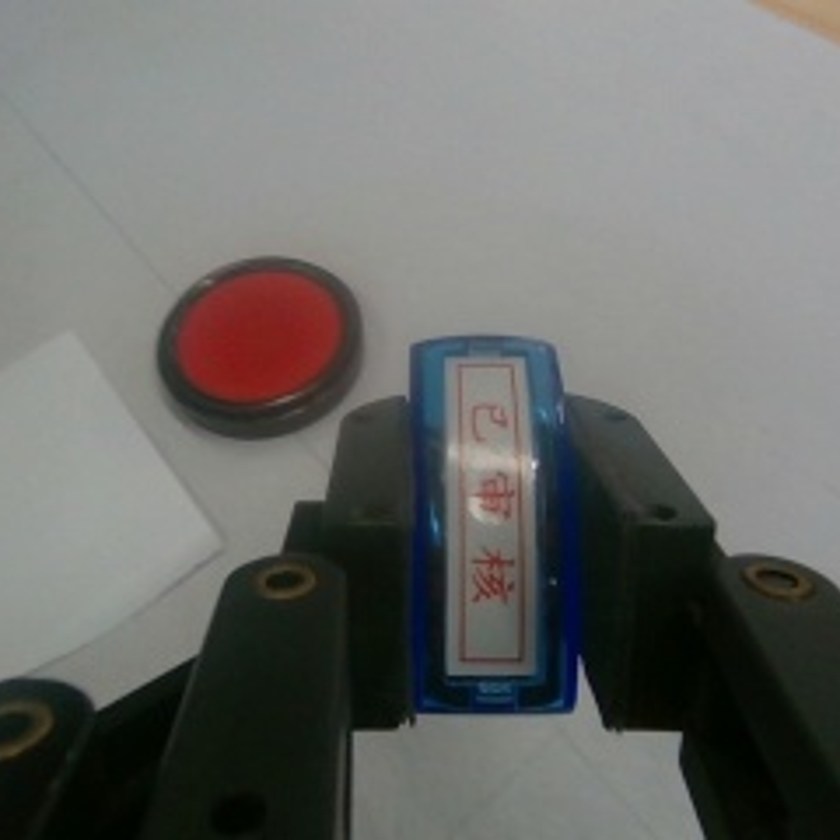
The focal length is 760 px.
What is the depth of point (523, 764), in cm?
19.0
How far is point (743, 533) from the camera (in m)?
0.22
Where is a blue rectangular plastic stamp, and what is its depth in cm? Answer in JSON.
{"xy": [495, 495], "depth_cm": 9.1}
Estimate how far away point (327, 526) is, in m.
0.08
